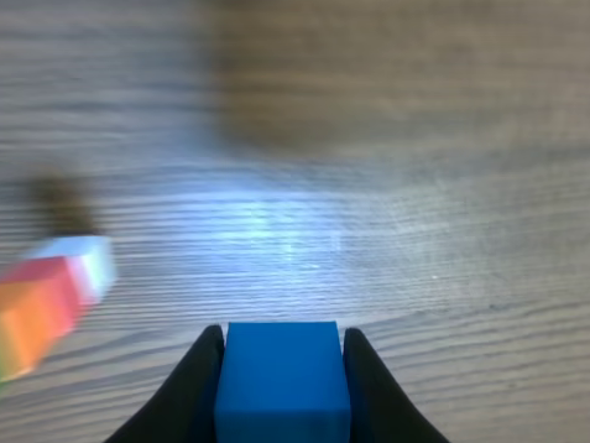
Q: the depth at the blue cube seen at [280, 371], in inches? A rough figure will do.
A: 3
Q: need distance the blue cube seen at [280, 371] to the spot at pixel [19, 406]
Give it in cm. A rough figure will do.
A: 25
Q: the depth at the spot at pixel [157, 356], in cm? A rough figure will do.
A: 23
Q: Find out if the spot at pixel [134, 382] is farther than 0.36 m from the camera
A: nope
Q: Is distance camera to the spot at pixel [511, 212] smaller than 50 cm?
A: yep
